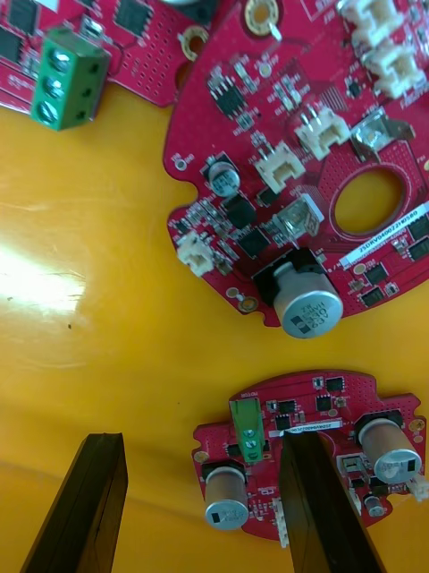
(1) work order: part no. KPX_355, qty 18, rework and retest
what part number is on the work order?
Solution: KPX_355
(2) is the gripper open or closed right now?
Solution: it's open
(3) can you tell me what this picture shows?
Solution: red circuit boards with capacitors, white connectors and green terminal blocks lie on a shiny yellow surface, with two dark gripper fingers at the bottom.
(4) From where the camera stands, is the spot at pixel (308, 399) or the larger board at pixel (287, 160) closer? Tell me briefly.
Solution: That would be the larger board.
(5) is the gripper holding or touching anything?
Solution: it doesn't look like it's holding anything, though a part lies below and between its fingers.
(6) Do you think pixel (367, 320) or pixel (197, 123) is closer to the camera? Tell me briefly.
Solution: Closer: pixel (197, 123)
